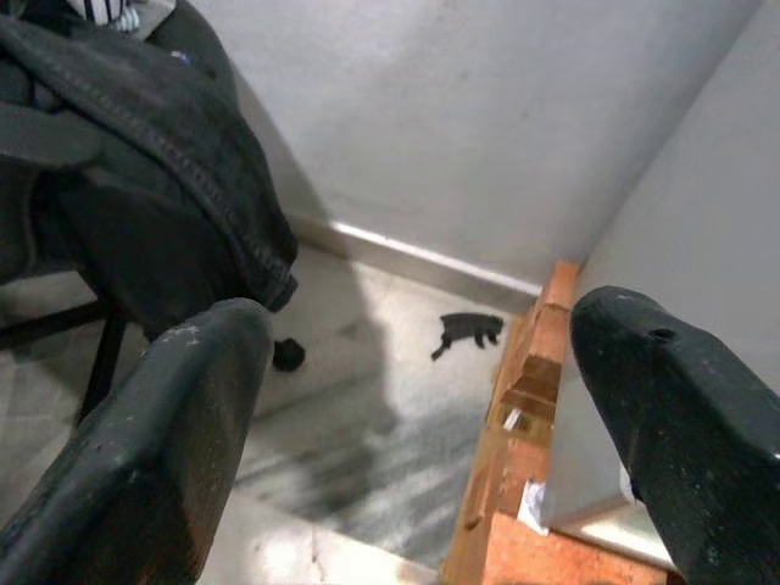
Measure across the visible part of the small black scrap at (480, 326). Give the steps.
Real span: about 12.1 cm
Edges: (441, 337), (502, 321)
Span in the image = sqrt((502 - 441)^2 + (337 - 321)^2) = 63 px
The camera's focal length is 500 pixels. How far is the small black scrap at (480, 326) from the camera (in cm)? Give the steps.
Depth = focal length * real span / span in the image = 500 * 12.1 / 63 = 96.0 cm
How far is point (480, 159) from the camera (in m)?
0.719
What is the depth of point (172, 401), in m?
0.062
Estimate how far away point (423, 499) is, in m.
0.773
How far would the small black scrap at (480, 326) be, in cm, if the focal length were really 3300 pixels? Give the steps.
Depth = focal length * real span / span in the image = 3300 * 12.1 / 63 = 633.8 cm
